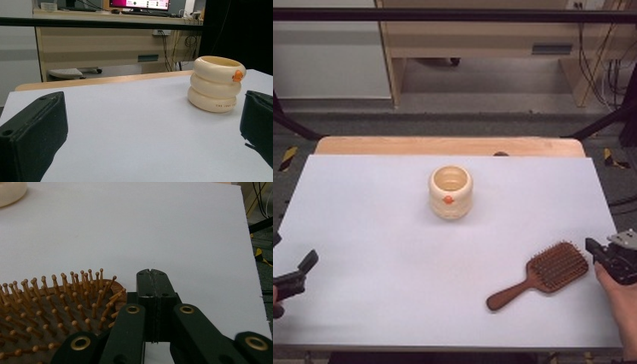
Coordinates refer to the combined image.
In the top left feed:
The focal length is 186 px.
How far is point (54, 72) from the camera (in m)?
1.957
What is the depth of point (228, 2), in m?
1.385
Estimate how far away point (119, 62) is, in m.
1.642
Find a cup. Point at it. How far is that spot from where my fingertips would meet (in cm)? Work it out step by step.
Where the fingertips would meet: pixel (149, 99), depth ≈ 11.4 cm
Cup: pixel (217, 85), depth ≈ 35.9 cm
Ahead = object depth - fingertip depth = 35.9 - 11.4 = 24.5 cm
Right of the fingertips ≈ 15.4 cm
Down from the fingertips ≈ -1.2 cm
Distance = √(ahead² + right² + down²) = √(24.5² + 15.4² + (-1.2)²) = 29.0 cm
